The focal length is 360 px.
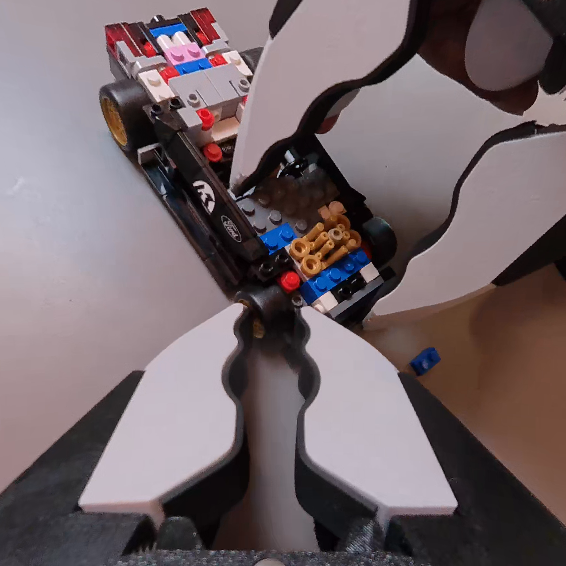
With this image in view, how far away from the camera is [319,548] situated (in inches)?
5.04

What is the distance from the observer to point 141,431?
7.1cm

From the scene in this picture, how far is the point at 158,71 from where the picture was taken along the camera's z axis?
0.159 meters

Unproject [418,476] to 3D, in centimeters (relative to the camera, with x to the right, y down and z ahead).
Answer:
(2.6, 3.7, 6.4)

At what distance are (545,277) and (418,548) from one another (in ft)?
0.795

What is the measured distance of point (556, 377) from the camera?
20.9 cm

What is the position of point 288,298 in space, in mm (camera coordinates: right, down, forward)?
(2, 7, 142)

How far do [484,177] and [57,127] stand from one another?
161 mm

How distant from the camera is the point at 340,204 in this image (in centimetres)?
15.9

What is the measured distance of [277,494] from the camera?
0.131 m

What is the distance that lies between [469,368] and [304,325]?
124 millimetres

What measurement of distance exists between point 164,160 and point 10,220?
62 millimetres

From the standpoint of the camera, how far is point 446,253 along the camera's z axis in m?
0.118

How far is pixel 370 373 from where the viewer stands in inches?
3.58

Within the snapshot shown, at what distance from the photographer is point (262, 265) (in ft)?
0.448

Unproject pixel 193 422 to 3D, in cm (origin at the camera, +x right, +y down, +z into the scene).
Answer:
(-2.0, 3.1, 7.4)
